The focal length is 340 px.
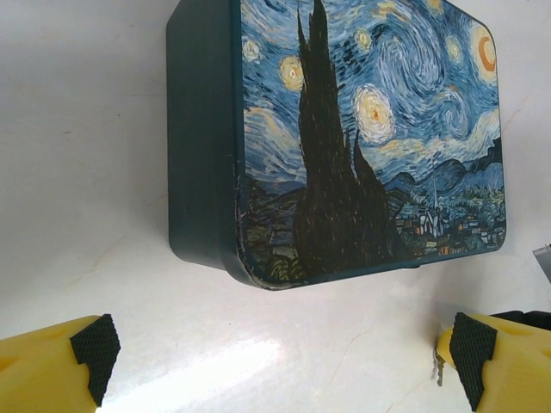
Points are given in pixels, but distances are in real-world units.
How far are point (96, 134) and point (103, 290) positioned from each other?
66 mm

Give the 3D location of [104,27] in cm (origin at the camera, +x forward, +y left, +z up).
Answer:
(14.8, 7.6, 7.8)

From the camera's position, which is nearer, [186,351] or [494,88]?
[186,351]

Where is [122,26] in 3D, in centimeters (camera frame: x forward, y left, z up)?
(15.2, 7.0, 8.1)

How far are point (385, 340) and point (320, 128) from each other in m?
0.19

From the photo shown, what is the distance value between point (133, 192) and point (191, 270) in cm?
4.6

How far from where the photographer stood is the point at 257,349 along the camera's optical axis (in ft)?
0.60

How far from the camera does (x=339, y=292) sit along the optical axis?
0.22m

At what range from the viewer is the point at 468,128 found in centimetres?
17.3

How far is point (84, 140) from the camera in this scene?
141mm

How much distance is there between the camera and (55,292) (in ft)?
0.43

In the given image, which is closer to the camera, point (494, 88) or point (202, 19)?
point (202, 19)

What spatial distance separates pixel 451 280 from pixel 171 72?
0.904 feet

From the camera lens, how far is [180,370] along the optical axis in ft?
0.52

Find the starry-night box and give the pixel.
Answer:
[370, 129]

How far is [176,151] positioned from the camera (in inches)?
5.78

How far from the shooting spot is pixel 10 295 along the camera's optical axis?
0.409 ft

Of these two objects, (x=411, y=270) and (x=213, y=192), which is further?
(x=411, y=270)
